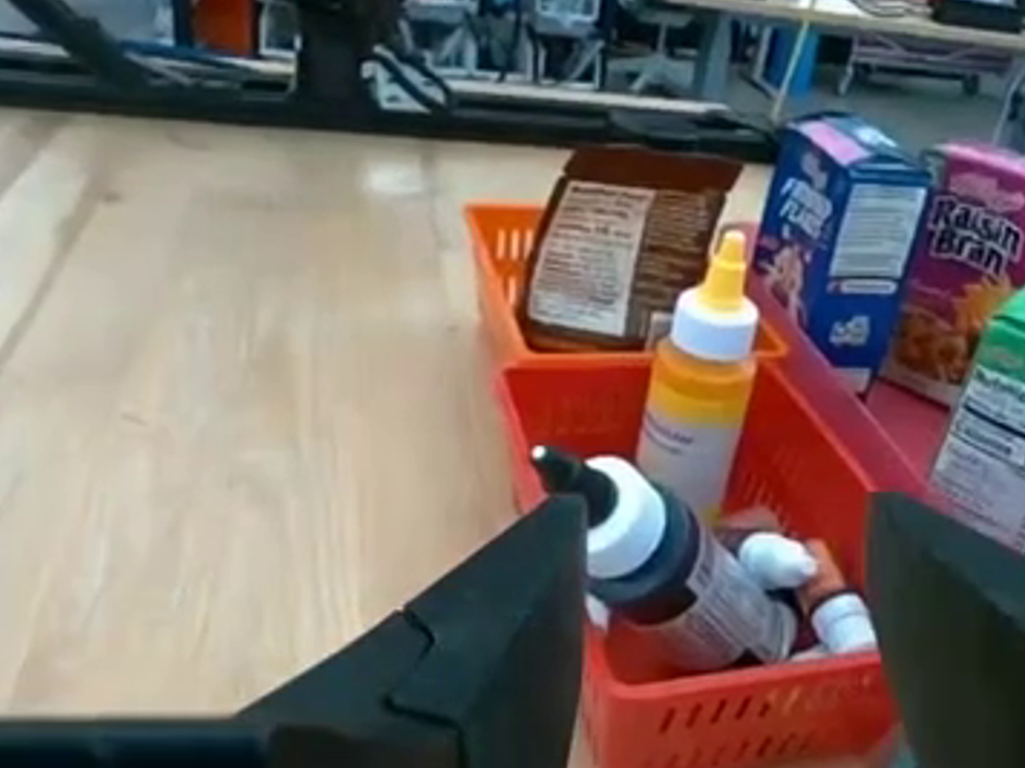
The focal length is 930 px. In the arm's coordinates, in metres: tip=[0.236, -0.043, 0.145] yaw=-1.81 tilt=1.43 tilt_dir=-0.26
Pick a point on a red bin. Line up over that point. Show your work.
Red bin: pixel (715, 694)
Where the gripper would land: below the image
Offset right in the image ≈ 0.026 m
Offset up in the image ≈ 0.075 m
Image right, in the arm's axes = (cos(yaw), sin(yaw)) = (cos(-1.81), sin(-1.81)) = (-0.237, -0.972)
Image up, in the arm's axes = (-sin(yaw), cos(yaw)) = (0.972, -0.237)
Move = offset right * image right + offset up * image up = 0.026 * (-0.237, -0.972) + 0.075 * (0.972, -0.237) = (0.067, -0.043) m
Goal = tip + move = (0.236, -0.043) + (0.067, -0.043) = (0.303, -0.086) m
Length of the move = sqrt(0.067^2 + (-0.043)^2) = 0.080 m
Lined up before moving (within 0.02 m)? 0.080 >= 0.02, so no
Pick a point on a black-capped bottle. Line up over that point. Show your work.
Black-capped bottle: pixel (672, 570)
Where the gripper would land: below the image
Offset right in the image ≈ 0.013 m
Offset up in the image ≈ 0.100 m
Image right, in the arm's axes = (cos(yaw), sin(yaw)) = (cos(-1.81), sin(-1.81)) = (-0.237, -0.972)
Image up, in the arm's axes = (-sin(yaw), cos(yaw)) = (0.972, -0.237)
Move = offset right * image right + offset up * image up = 0.013 * (-0.237, -0.972) + 0.100 * (0.972, -0.237) = (0.094, -0.036) m
Goal = tip + move = (0.236, -0.043) + (0.094, -0.036) = (0.330, -0.079) m
Length of the move = sqrt(0.094^2 + (-0.036)^2) = 0.101 m
Lined up before moving (within 0.02 m)? 0.101 >= 0.02, so no
